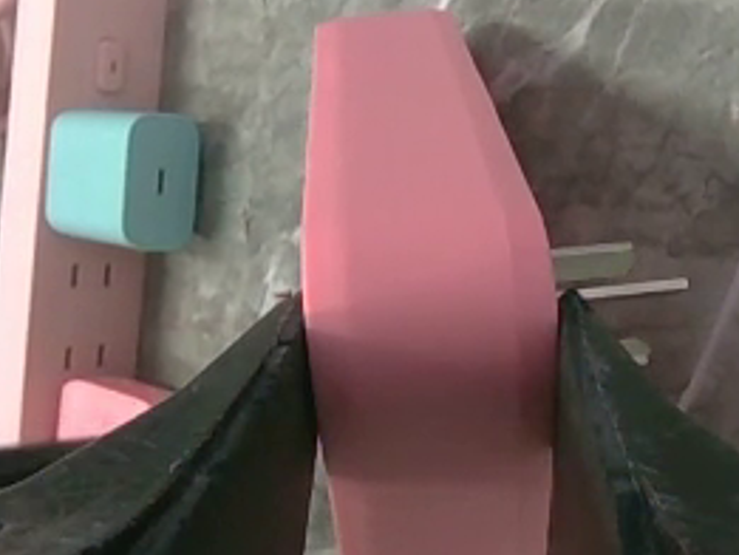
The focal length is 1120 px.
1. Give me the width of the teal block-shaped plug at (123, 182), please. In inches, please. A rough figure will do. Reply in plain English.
Looks like 2 inches.
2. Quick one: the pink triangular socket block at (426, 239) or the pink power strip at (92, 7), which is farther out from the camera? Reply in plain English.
The pink power strip lies farther out.
